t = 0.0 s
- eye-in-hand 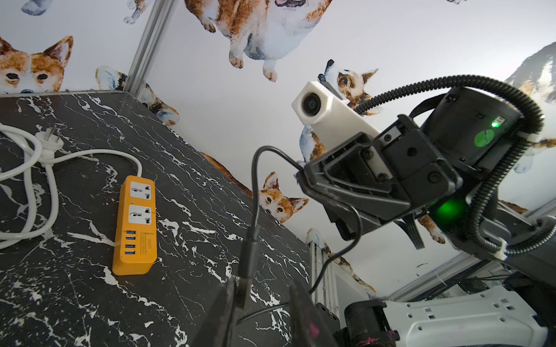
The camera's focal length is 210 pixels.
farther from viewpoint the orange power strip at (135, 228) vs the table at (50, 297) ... The orange power strip
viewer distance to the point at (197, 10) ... 541mm
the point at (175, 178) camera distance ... 484mm
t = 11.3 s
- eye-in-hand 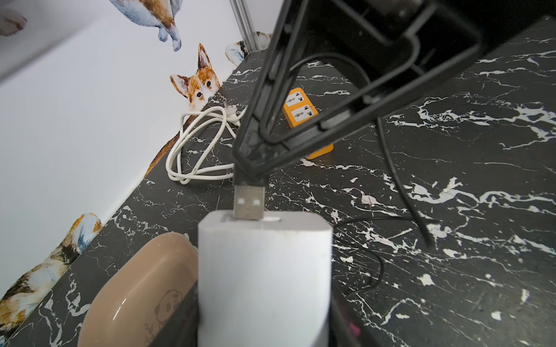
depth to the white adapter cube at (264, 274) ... 70mm
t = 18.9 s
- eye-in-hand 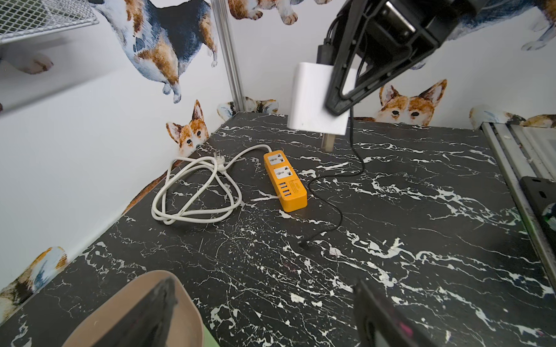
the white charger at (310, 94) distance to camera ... 169mm
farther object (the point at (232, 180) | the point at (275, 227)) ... The point at (232, 180)
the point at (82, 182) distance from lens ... 408mm
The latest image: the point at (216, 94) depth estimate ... 726mm
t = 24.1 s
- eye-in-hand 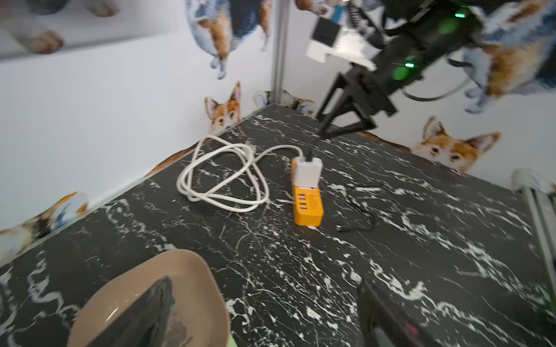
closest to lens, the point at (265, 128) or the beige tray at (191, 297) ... The beige tray at (191, 297)
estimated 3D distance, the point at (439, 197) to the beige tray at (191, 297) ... 539mm
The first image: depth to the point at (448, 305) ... 368mm
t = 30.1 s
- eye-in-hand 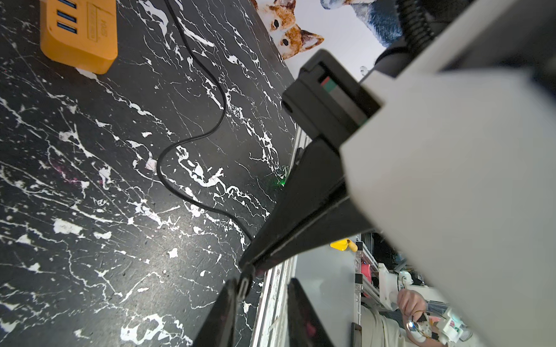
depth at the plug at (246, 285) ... 110mm
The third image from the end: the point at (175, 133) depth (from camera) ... 594mm
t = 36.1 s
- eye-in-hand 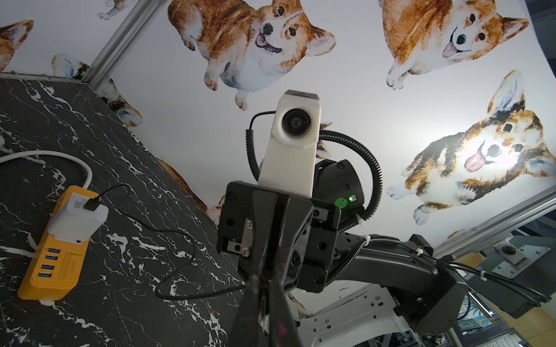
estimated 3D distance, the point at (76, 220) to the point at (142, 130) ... 420mm
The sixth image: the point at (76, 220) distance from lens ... 276mm
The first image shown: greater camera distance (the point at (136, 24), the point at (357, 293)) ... The point at (357, 293)
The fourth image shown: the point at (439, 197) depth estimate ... 504mm
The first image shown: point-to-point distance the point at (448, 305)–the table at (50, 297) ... 562mm
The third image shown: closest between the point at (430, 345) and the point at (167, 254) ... The point at (430, 345)
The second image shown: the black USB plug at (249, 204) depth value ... 77mm
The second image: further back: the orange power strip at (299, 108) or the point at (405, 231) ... The orange power strip at (299, 108)
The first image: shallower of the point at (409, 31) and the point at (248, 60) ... The point at (409, 31)
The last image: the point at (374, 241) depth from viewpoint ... 333mm
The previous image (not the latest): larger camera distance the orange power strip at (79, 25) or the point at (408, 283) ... The point at (408, 283)
